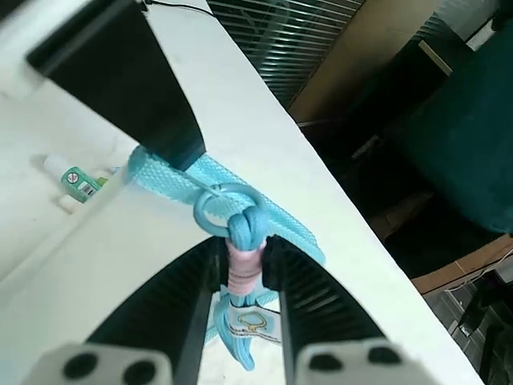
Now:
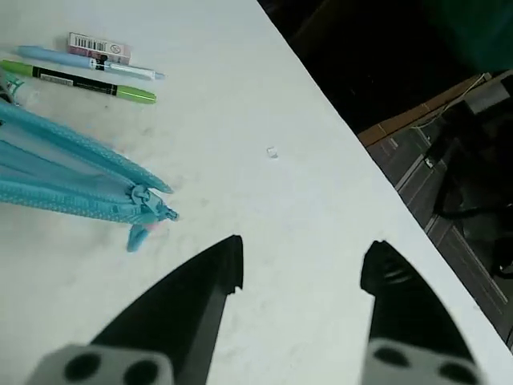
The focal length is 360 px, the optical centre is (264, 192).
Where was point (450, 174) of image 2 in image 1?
[490, 346]
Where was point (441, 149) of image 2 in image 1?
[476, 317]
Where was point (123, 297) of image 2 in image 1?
out of view
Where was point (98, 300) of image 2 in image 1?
out of view
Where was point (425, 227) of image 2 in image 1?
out of view
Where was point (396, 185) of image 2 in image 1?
hidden
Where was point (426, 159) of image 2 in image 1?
[461, 326]
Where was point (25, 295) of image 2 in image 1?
out of view
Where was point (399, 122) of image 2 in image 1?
[434, 282]
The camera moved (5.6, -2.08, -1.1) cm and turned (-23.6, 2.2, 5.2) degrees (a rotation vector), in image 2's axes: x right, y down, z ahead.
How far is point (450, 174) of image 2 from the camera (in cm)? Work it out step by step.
In image 1: (490, 346)
Lens distortion: small
With the camera's turn undone = (490, 346) rotated by (23.6, -2.2, -5.2) degrees = (462, 170)
Shift in x = 462 - 450 = 12 px
Pixels from centre = 462 - 264 = 198 px
Depth = (focal length * move right - pixels from centre * move ahead) / shift = (360 * 5.6 - 198 * (-1.1)) / 12 = (2016 - (-217.8)) / 12 = 2233.8 / 12 = 186.2 cm
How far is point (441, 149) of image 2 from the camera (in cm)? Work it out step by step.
In image 1: (476, 317)
Lens distortion: small
With the camera's turn undone = (476, 317) rotated by (23.6, -2.2, -5.2) degrees = (453, 146)
Shift in x = 453 - 441 = 12 px
Pixels from centre = 453 - 264 = 189 px
Depth = (focal length * move right - pixels from centre * move ahead) / shift = (360 * 5.6 - 189 * (-1.1)) / 12 = (2016 - (-207.9)) / 12 = 2223.9 / 12 = 185.3 cm
